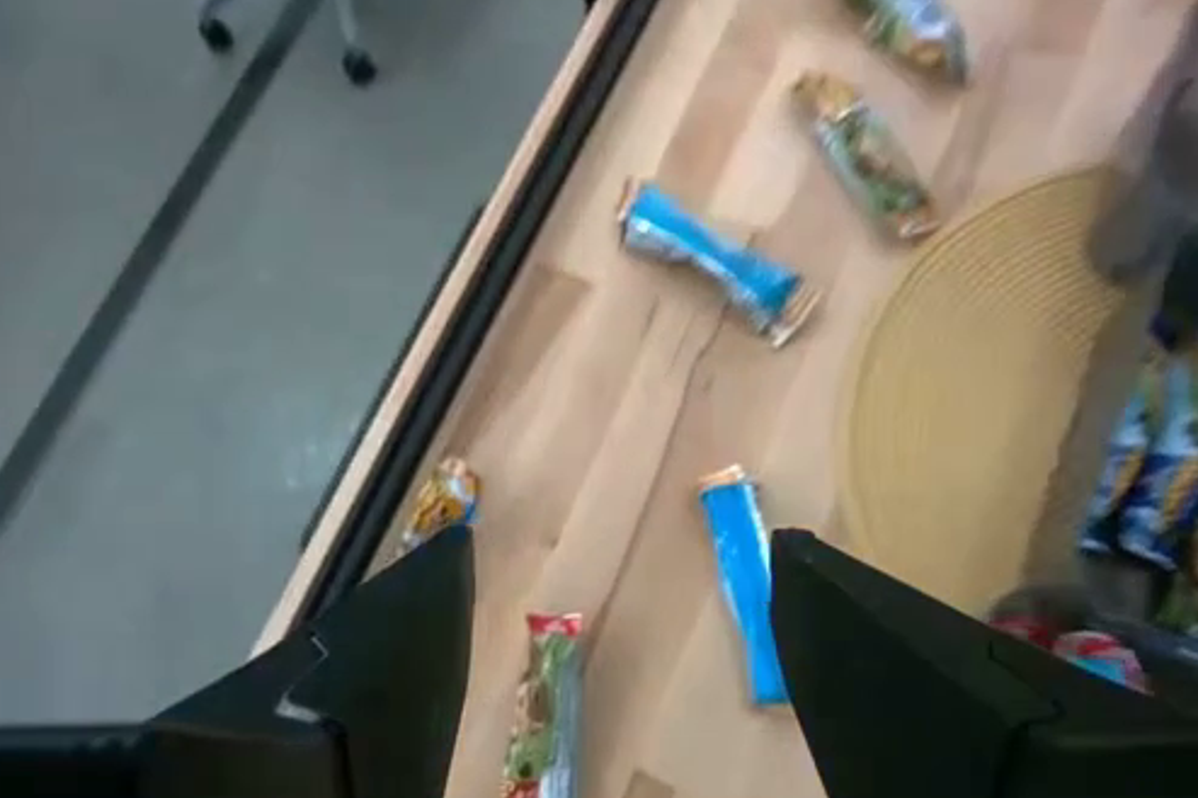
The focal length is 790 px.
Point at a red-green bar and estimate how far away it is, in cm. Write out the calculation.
Location: (544, 711)
Edges: (509, 731), (580, 735)
Apparent span = √((580 − 509)² + (735 − 731)²) = 71 px
Physical span ≈ 3.6 cm
Depth = focal length × physical span / apparent span = 790 × 3.6 / 71 = 40.1 cm
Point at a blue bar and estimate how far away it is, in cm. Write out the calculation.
Location: (743, 590)
Edges: (721, 471), (780, 704)
Apparent span = √((780 − 721)² + (704 − 471)²) = 240 px
Physical span ≈ 12.1 cm
Depth = focal length × physical span / apparent span = 790 × 12.1 / 240 = 39.8 cm
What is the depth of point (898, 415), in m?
0.435
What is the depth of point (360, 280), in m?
1.521
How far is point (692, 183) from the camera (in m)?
0.502
